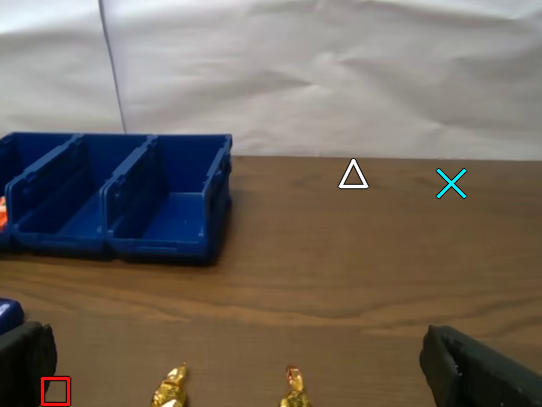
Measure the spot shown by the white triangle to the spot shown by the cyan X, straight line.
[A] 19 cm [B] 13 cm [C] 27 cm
B
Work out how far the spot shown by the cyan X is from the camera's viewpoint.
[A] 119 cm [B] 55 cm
B
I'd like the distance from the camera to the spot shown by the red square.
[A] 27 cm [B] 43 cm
A
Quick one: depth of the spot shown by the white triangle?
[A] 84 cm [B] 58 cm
B
